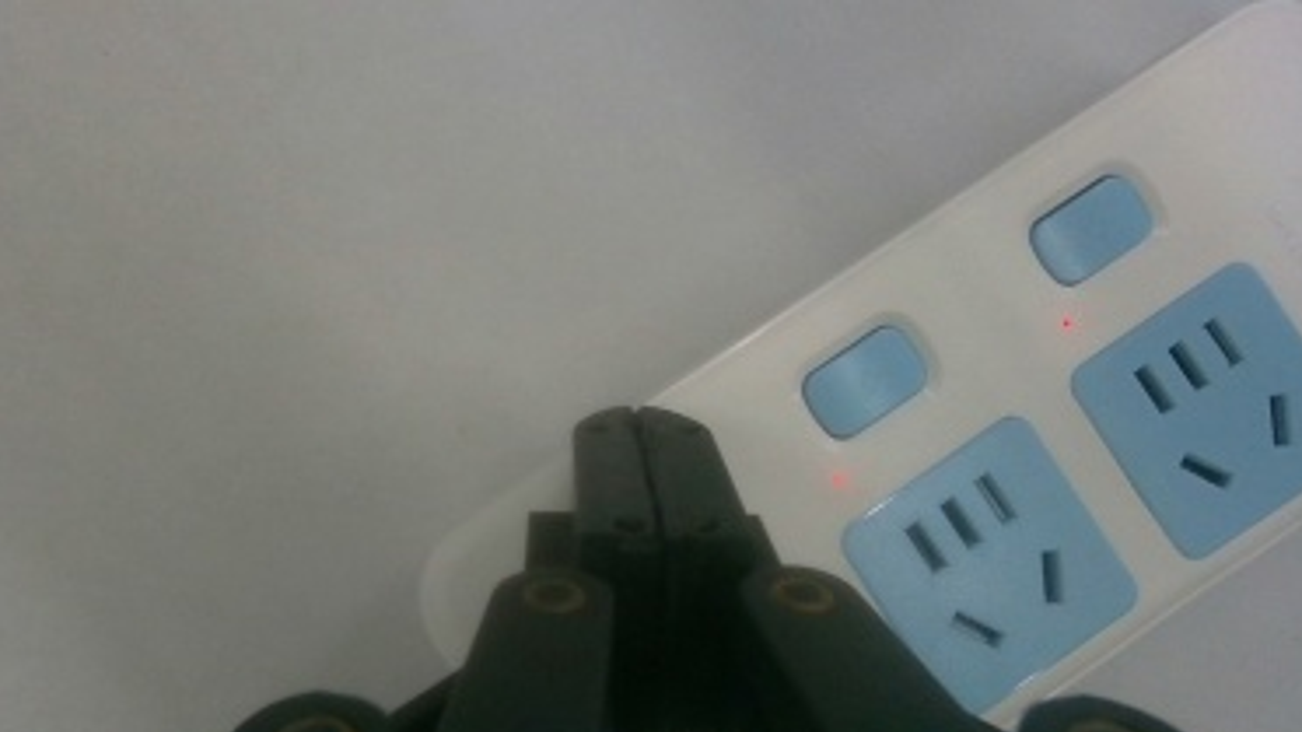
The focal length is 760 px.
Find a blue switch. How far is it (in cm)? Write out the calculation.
Pixel: (1093, 229)
Endpoints: (1044, 261), (1140, 197)
Apparent size = √((1140 − 1044)² + (261 − 197)²) = 115 px
Real size ≈ 1.8 cm
Distance = focal length × real size / apparent size = 760 × 1.8 / 115 = 11.9 cm
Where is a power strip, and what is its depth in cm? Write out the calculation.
Pixel: (1006, 422)
Endpoints: (968, 190), (1223, 575)
Apparent size = √((1223 − 968)² + (575 − 190)²) = 462 px
Real size ≈ 6.9 cm
Distance = focal length × real size / apparent size = 760 × 6.9 / 462 = 11.4 cm
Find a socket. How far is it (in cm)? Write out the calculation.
Pixel: (1191, 394)
Endpoints: (1152, 316), (1280, 504)
Apparent size = √((1280 − 1152)² + (504 − 316)²) = 227 px
Real size ≈ 3.4 cm
Distance = focal length × real size / apparent size = 760 × 3.4 / 227 = 11.4 cm
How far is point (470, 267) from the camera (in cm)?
14.1
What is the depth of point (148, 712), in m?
0.137
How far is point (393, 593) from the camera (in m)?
0.138
